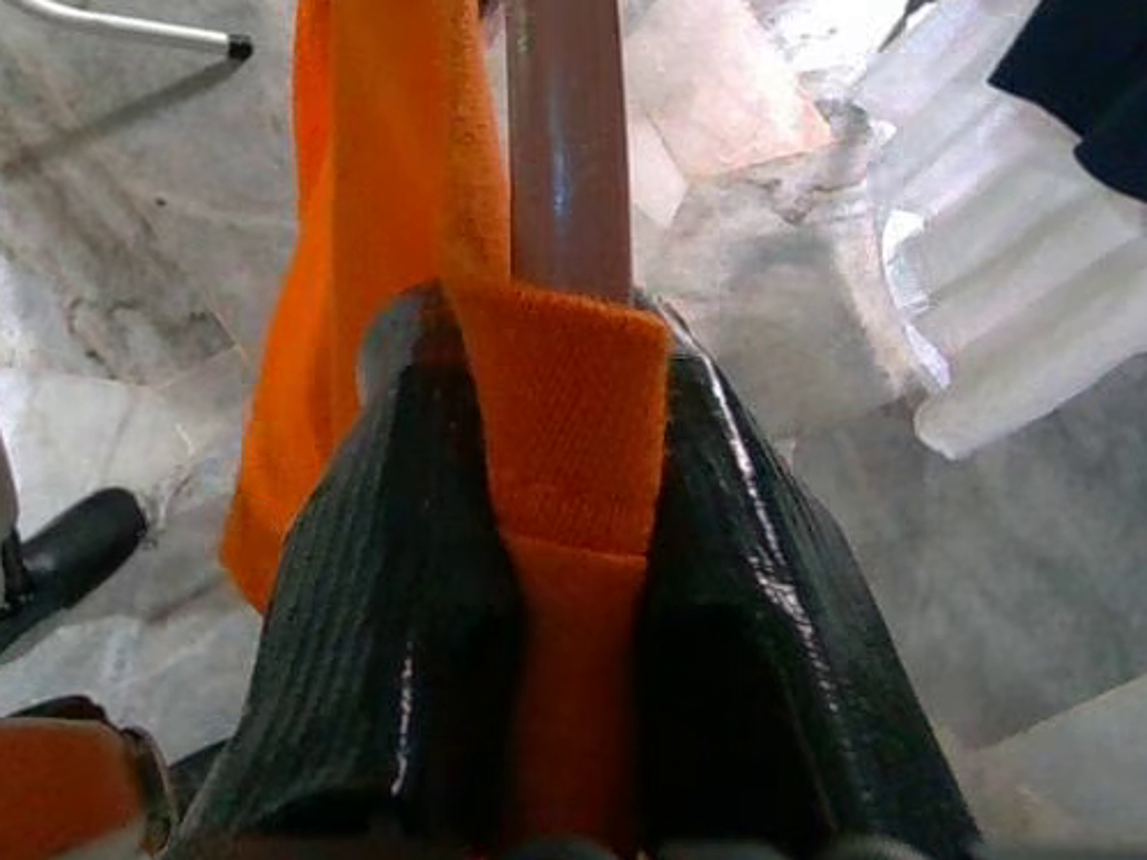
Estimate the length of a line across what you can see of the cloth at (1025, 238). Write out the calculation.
Physical size ≈ 37.5 cm
Opposite edges: (940, 6), (1081, 390)
Apparent size = √((1081 - 940)² + (390 - 6)²) = 409 px
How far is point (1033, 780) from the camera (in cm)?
80.6
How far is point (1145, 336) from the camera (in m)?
0.687
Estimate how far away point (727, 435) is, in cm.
6.6
